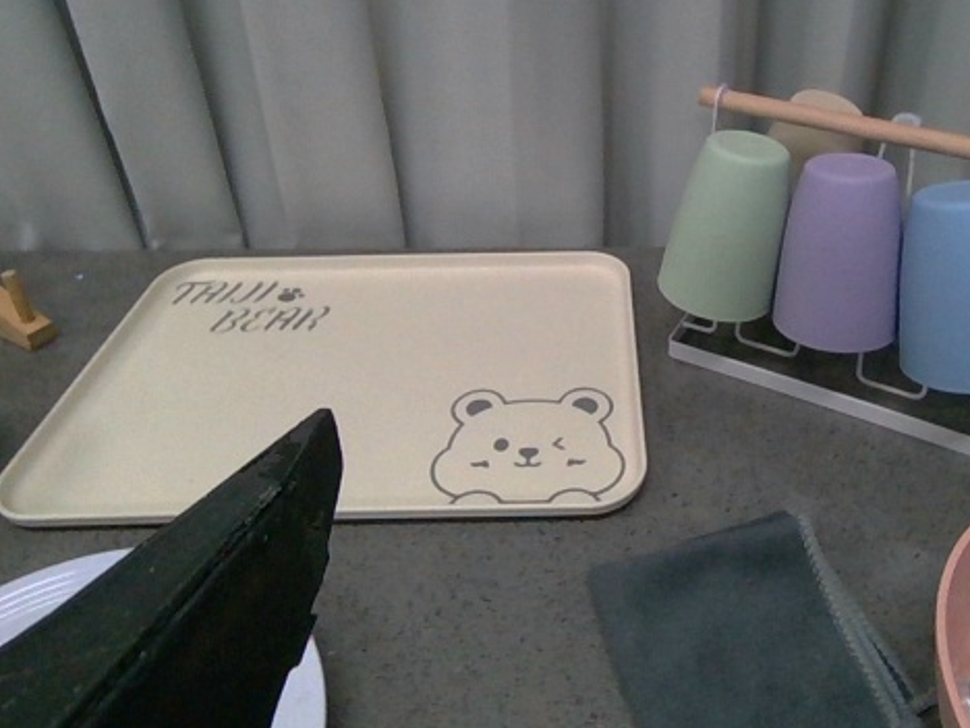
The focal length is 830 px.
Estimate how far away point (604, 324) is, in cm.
62.2
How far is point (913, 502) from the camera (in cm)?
47.1
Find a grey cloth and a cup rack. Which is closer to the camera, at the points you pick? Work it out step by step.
Grey cloth: pixel (732, 629), depth ~ 39.4 cm
Cup rack: pixel (867, 388), depth ~ 54.0 cm
Compare the depths: 39.4 < 54.0
Closer to the camera: grey cloth
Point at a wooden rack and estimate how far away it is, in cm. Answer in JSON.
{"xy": [1, 308], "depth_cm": 60.3}
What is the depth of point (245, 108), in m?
0.67
